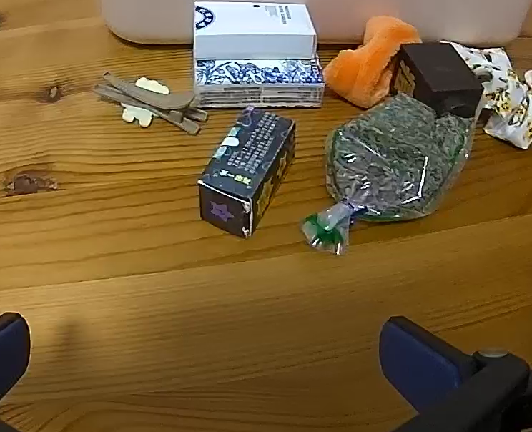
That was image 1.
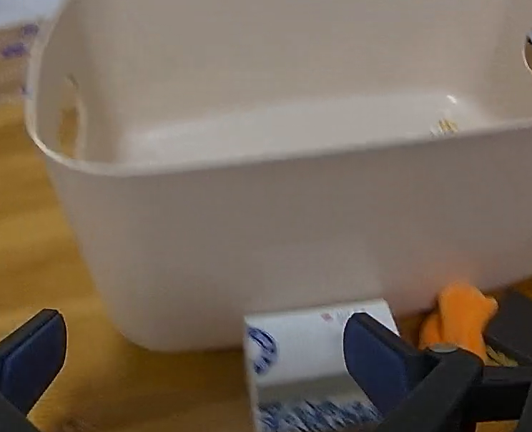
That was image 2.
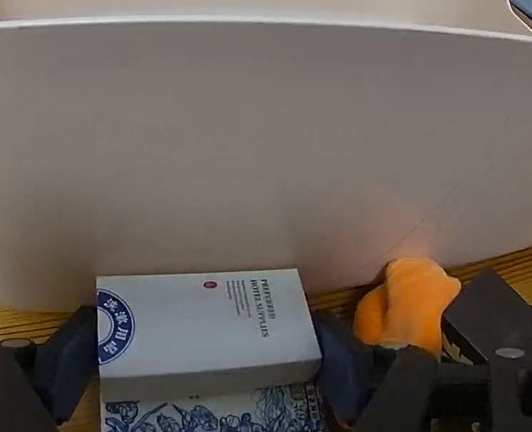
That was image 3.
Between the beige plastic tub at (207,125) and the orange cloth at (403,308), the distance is 93 mm.
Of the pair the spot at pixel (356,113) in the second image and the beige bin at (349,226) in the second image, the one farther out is the spot at pixel (356,113) in the second image.
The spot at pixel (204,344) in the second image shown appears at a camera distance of 232 mm.
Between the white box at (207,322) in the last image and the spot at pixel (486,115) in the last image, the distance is 89 mm.
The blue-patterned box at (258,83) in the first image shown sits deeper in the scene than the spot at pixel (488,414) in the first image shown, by 177 mm.
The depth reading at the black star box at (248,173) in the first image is 213 mm.
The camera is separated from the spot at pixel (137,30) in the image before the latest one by 314 mm.
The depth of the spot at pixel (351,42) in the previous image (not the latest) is 359 mm.
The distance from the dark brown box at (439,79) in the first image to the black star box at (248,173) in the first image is 114 mm.
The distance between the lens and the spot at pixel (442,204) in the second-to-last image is 187 mm.
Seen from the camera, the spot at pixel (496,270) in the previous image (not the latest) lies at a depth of 239 mm.
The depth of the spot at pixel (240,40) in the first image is 251 mm.
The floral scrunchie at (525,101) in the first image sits 267 mm from the camera.
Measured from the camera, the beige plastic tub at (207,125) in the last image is 108 mm away.
